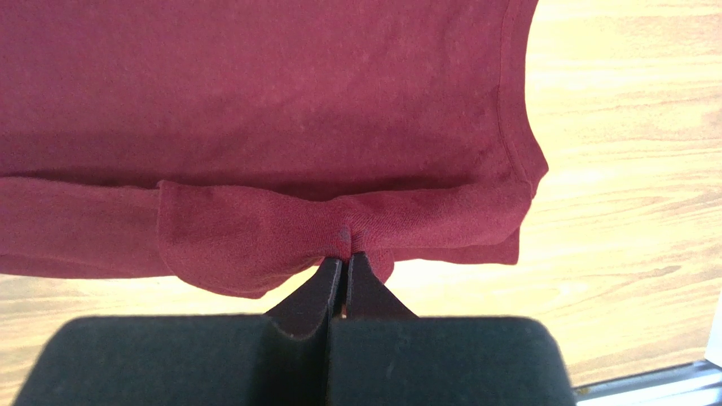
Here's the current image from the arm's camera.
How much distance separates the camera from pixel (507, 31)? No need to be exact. 25 cm.
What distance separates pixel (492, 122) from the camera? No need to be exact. 26 cm.
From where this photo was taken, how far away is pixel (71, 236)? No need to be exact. 22 cm.
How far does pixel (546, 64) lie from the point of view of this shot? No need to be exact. 28 cm.
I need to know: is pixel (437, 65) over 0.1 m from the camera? Yes.
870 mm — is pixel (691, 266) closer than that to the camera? Yes.
